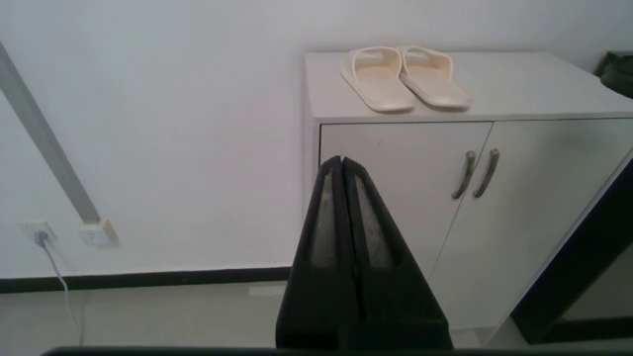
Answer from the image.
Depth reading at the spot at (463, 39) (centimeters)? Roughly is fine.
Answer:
~62 centimeters
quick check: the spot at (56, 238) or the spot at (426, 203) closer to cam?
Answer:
The spot at (426, 203)
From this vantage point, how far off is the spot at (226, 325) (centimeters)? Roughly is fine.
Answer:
~89 centimeters
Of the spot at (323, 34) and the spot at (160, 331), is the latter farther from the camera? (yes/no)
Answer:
Yes
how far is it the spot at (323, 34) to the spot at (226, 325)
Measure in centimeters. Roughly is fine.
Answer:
~78 centimeters
